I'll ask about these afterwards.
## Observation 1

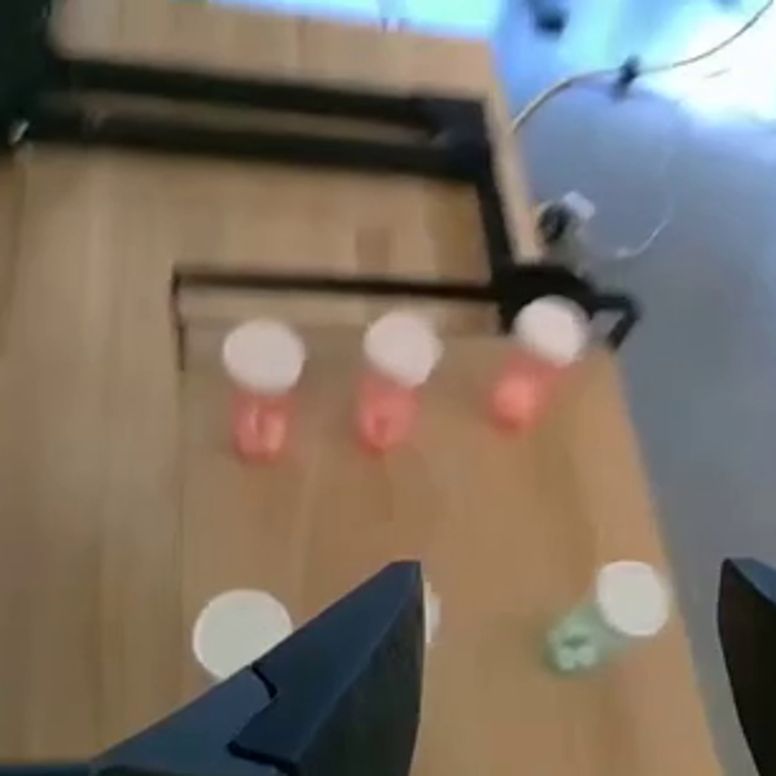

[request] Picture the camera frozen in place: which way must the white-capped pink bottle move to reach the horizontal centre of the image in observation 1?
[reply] left
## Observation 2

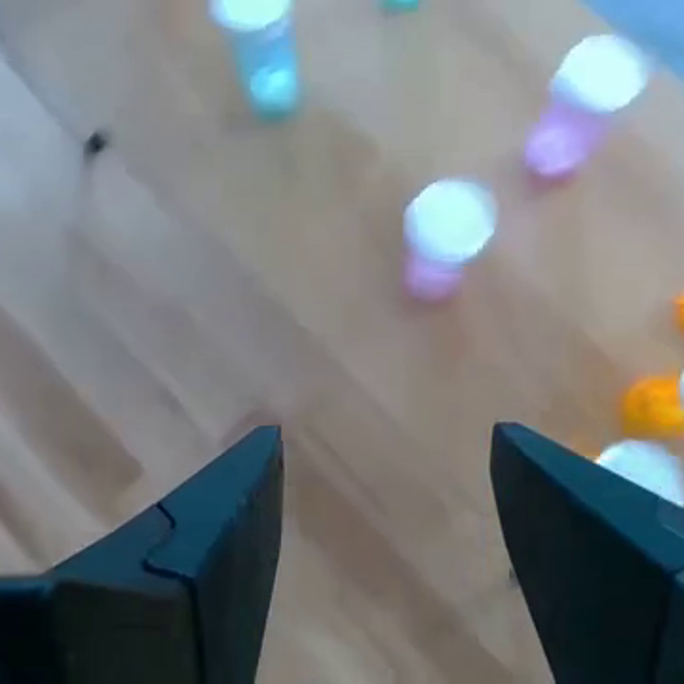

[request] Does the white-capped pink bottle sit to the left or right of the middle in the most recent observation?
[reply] right
